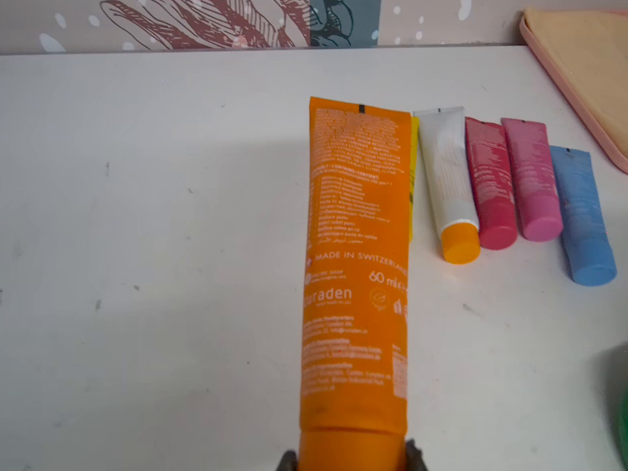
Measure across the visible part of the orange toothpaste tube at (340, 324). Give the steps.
Real size ≈ 3.1 cm
Edge pixels: (303, 324), (407, 325)
Size in pixels = √((407 − 303)² + (325 − 324)²) = 104 px
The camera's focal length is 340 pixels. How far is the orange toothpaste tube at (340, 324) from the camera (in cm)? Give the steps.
Distance = focal length × real size / size in pixels = 340 × 3.1 / 104 = 10.1 cm
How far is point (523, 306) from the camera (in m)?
0.262
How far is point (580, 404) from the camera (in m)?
0.232
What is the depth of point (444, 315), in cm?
25.1
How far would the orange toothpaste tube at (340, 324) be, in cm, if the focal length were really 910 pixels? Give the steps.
Distance = focal length × real size / size in pixels = 910 × 3.1 / 104 = 27.1 cm
